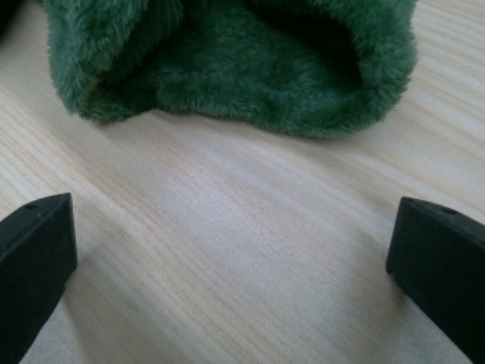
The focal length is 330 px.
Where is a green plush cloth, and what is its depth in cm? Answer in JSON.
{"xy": [296, 65], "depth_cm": 12.2}
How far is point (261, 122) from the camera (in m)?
0.12
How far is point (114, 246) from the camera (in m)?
0.10
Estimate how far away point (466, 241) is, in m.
0.06
